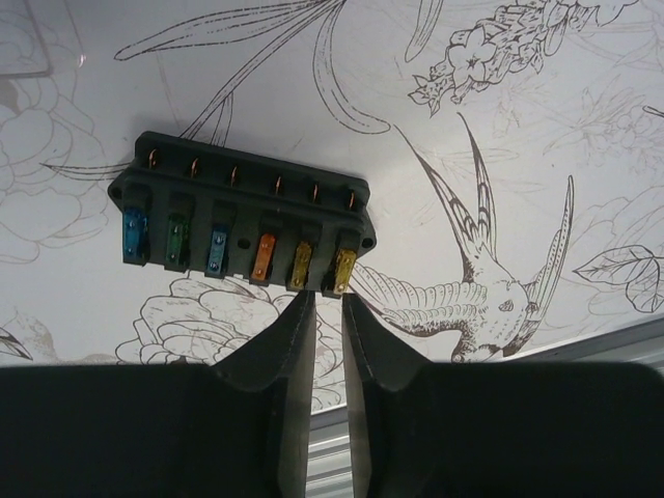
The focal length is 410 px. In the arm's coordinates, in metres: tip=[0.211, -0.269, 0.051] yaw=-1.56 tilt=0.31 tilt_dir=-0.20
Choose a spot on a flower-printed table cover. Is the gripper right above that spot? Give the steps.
Flower-printed table cover: at (499, 123)
Going straight down, the gripper lands at: (314, 273)
Gap right in the image ≈ 0.079 m
Gap up in the image ≈ 0.050 m
Image right, in the arm's axes = (cos(yaw), sin(yaw)) = (cos(-1.56), sin(-1.56)) = (0.011, -1.000)
Image up, in the arm's axes = (-sin(yaw), cos(yaw)) = (1.000, 0.011)
Move = gap right × image right + gap up × image up = 0.079 × (0.011, -1.000) + 0.050 × (1.000, 0.011) = (0.051, -0.078) m
Target = tip + move = (0.211, -0.269) + (0.051, -0.078) = (0.262, -0.347) m
Length of the move = √(0.051² + (-0.078)²) = 0.093 m
Lined up (within 0.02 m)? 0.093 ≥ 0.02, so no
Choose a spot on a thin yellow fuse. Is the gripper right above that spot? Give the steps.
Thin yellow fuse: at (347, 256)
Going straight down, the gripper lands at: (314, 273)
Gap right in the image ≈ 0.013 m
Gap up in the image ≈ 0.008 m
Image right, in the arm's axes = (cos(yaw), sin(yaw)) = (cos(-1.56), sin(-1.56)) = (0.011, -1.000)
Image up, in the arm's axes = (-sin(yaw), cos(yaw)) = (1.000, 0.011)
Move = gap right × image right + gap up × image up = 0.013 × (0.011, -1.000) + 0.008 × (1.000, 0.011) = (0.008, -0.013) m
Target = tip + move = (0.211, -0.269) + (0.008, -0.013) = (0.219, -0.282) m
Length of the move = √(0.008² + (-0.013)²) = 0.015 m
Lined up (within 0.02 m)? 0.015 < 0.02, so yes
